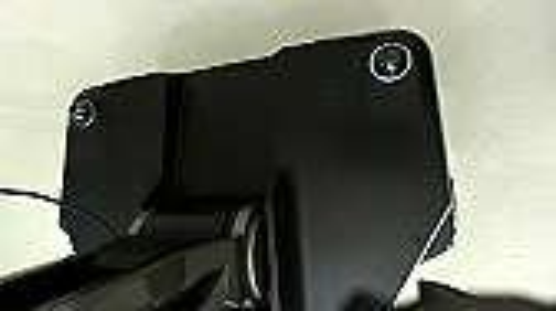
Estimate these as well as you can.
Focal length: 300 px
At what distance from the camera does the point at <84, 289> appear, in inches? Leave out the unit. 7.6
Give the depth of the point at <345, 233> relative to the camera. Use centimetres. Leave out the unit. 39.3
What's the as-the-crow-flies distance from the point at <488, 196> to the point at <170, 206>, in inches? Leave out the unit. 24.0
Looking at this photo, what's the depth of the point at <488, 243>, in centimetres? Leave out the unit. 60.3
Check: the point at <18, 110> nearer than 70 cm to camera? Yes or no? no
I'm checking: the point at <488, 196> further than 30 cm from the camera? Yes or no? yes
